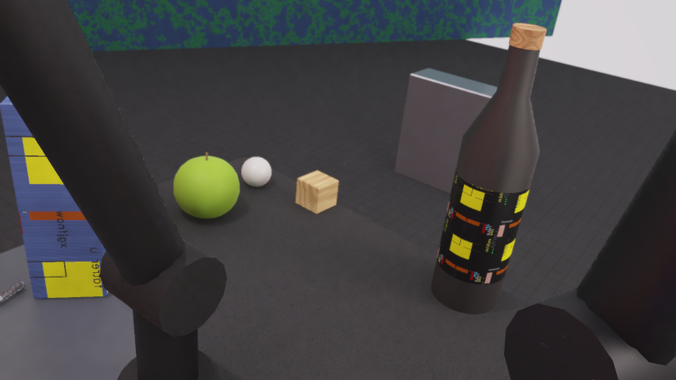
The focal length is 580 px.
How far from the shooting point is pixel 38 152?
1.699ft

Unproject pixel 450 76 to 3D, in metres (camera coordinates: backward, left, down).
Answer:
(-2.330, -0.447, -0.453)

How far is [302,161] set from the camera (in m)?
2.513

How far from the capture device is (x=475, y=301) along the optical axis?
62.7cm

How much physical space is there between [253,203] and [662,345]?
0.567m

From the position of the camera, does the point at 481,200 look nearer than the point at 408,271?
Yes

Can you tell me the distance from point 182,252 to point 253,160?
1.420 ft

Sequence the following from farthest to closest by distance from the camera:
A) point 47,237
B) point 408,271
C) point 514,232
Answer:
point 408,271
point 514,232
point 47,237

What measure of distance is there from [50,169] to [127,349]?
17.9 centimetres

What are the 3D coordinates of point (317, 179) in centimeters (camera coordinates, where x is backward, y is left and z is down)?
(-79.9, 2.8, -1.5)

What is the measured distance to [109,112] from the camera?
12.45 inches

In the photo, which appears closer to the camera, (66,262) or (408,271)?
(66,262)

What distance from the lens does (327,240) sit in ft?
2.426

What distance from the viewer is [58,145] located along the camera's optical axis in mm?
308

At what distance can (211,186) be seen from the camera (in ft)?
2.337

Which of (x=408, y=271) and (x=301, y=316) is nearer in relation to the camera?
(x=301, y=316)

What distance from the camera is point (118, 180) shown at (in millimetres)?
335

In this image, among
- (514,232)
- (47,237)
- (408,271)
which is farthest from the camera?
(408,271)

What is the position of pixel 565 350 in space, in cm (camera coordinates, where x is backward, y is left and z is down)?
(-34.4, -13.4, 9.4)

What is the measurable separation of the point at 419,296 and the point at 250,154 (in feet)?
6.406

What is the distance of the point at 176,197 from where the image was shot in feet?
2.390

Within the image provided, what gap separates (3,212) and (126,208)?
1858 millimetres

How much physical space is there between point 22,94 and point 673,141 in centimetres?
32.5
